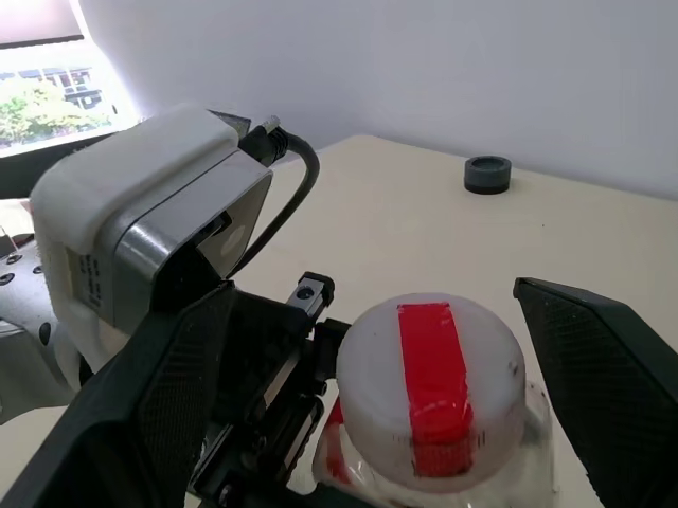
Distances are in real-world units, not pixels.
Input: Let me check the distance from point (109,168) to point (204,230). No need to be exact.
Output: 24 millimetres
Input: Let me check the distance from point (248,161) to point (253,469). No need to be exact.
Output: 88 millimetres
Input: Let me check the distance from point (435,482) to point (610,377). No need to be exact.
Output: 37 millimetres
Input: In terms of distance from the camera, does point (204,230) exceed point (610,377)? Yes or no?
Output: Yes
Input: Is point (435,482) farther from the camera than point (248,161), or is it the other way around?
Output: Point (248,161)
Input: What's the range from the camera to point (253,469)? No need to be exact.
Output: 121 millimetres
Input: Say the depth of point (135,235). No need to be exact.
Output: 84 millimetres
